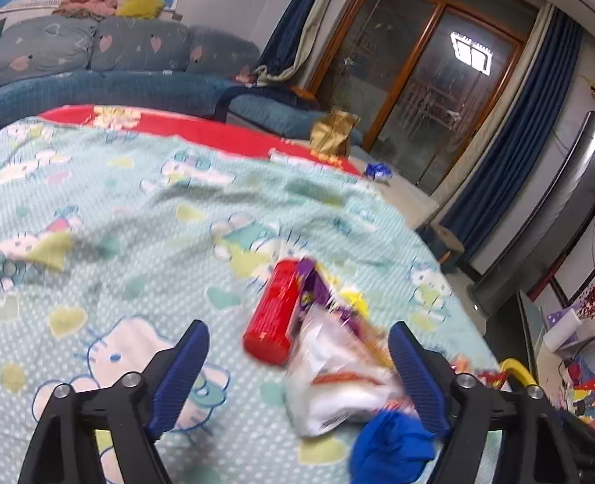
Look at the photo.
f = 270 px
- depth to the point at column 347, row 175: 54.6 cm.
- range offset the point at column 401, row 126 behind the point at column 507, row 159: 77.7 cm.
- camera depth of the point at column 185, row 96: 161.2 cm.
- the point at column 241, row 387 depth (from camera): 15.3 cm.
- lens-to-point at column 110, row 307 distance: 15.2 cm.
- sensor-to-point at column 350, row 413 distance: 13.7 cm.
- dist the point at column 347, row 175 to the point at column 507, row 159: 173.6 cm.
